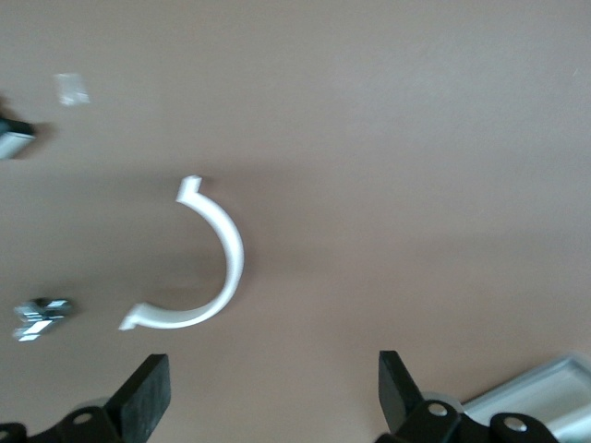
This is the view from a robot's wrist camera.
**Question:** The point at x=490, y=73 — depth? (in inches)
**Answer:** 14.2 in

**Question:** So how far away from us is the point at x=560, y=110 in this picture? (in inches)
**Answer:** 14.6 in

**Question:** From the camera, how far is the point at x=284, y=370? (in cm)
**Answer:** 44.9 cm

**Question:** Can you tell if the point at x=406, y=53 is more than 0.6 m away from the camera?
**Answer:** No

